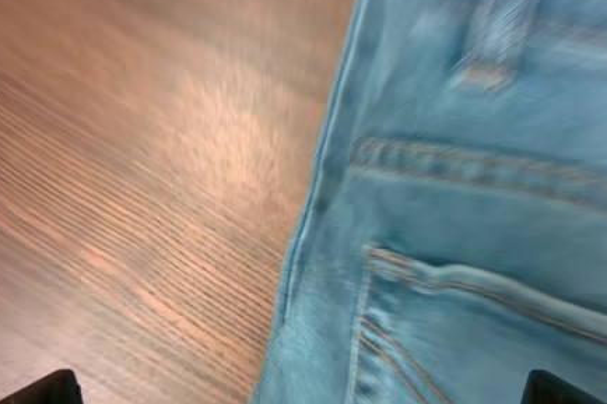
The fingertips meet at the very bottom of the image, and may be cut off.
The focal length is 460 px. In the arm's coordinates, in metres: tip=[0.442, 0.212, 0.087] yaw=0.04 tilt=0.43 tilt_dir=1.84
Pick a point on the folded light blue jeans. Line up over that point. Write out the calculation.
Folded light blue jeans: at (529, 190)
Going straight down, the gripper lands at: (327, 306)
Gap right in the image ≈ 0.080 m
Gap up in the image ≈ 0.048 m
Image right, in the arm's axes = (cos(yaw), sin(yaw)) = (cos(0.04), sin(0.04)) = (0.999, 0.040)
Image up, in the arm's axes = (-sin(yaw), cos(yaw)) = (-0.040, 0.999)
Move = gap right × image right + gap up × image up = 0.080 × (0.999, 0.040) + 0.048 × (-0.040, 0.999) = (0.078, 0.051) m
Target = tip + move = (0.442, 0.212) + (0.078, 0.051) = (0.520, 0.263) m
Length of the move = √(0.078² + 0.051²) = 0.093 m
Lined up already (within 0.02 m)? 0.093 ≥ 0.02, so no
